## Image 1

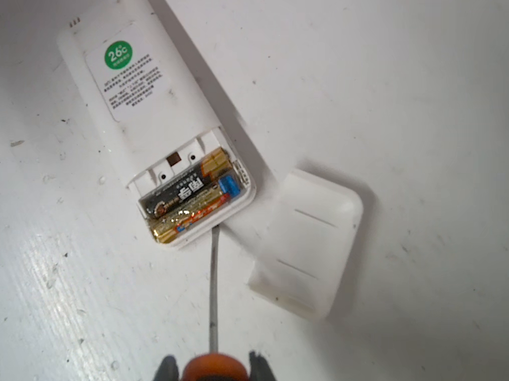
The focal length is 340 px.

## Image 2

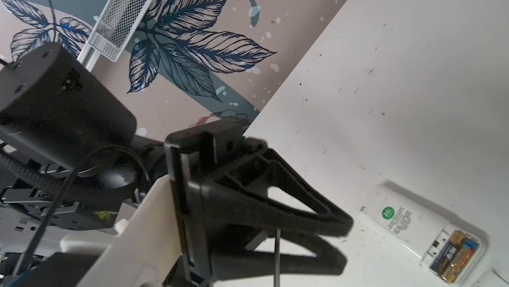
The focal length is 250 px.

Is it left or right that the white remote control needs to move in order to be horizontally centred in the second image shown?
left
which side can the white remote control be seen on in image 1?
left
